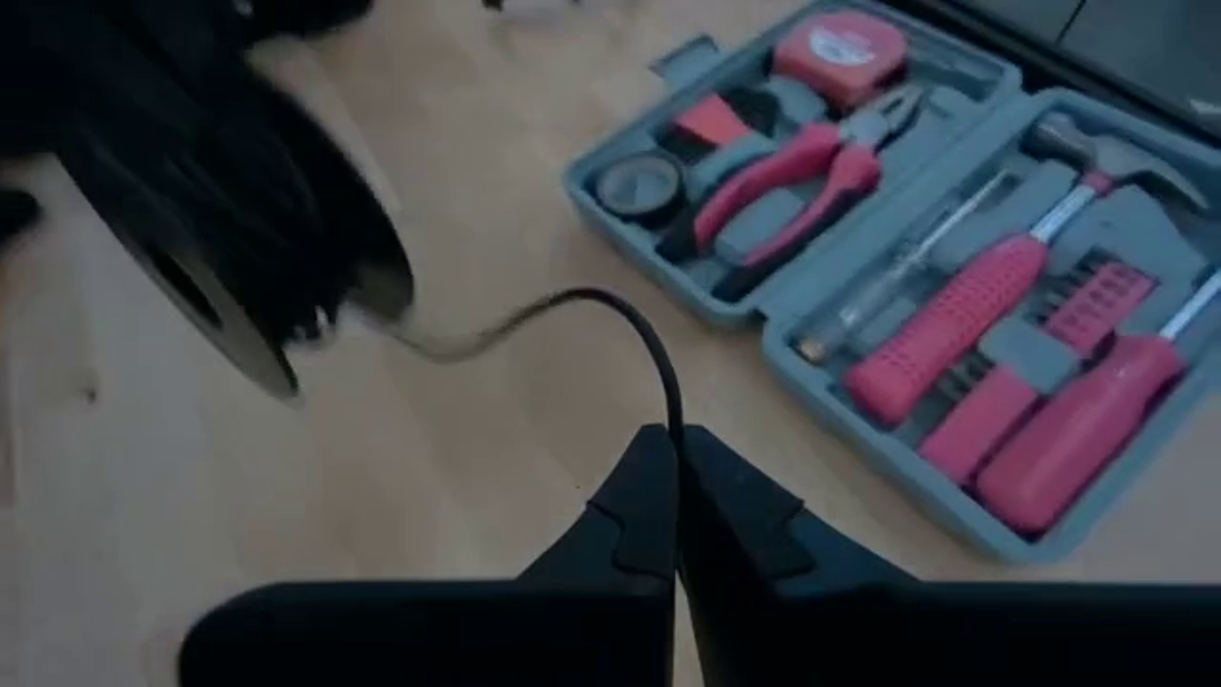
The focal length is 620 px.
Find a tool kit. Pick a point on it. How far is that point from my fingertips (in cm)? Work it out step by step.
Where the fingertips would meet: pixel (677, 454), depth ~ 10.9 cm
Tool kit: pixel (956, 229), depth ~ 26.3 cm
Forward = object depth - fingertip depth = 26.3 - 10.9 = 15.4 cm
Right of the fingertips ~ 13.4 cm
Down from the fingertips ~ -6.9 cm
Total distance = sqrt(forward**2 + right**2 + down**2) = sqrt(15.4**2 + 13.4**2 + (-6.9)**2) = 21.5 cm
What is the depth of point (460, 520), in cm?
24.7
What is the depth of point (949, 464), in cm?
21.3
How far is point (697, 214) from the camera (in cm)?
28.1
